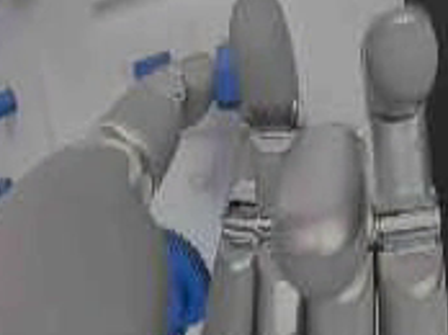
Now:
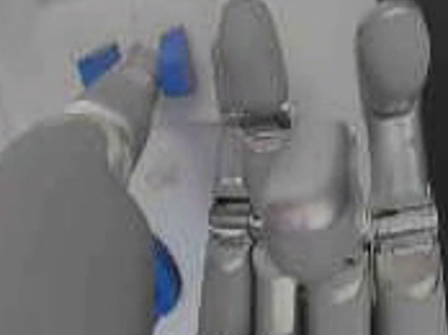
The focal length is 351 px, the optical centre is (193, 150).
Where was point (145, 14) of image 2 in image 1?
[198, 28]
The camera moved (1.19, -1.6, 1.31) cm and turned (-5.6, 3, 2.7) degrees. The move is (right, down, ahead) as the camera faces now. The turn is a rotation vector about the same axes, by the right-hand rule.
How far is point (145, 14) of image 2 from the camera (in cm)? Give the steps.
Match in image 1: (198, 28)
Lens distortion: too large to triangulate
Estimated depth ≈ 14.6 cm
